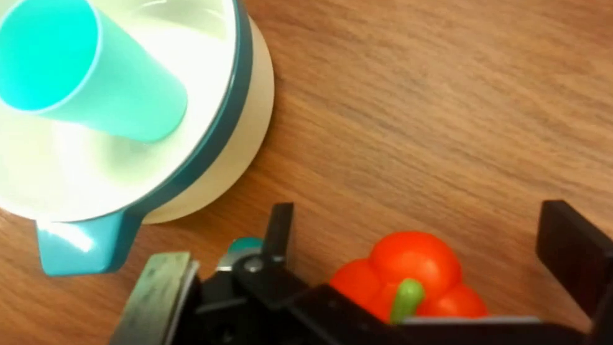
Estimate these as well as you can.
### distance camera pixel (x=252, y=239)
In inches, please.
The depth is 8.4 inches.

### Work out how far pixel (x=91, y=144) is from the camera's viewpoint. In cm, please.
About 23.2 centimeters.

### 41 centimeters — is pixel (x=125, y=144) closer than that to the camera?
Yes

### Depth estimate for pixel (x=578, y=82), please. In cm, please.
About 19.0 centimeters from the camera.

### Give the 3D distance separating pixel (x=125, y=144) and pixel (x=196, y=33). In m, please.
About 0.065 meters, straight-line.

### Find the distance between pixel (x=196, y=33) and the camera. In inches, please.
Depth: 9.2 inches.

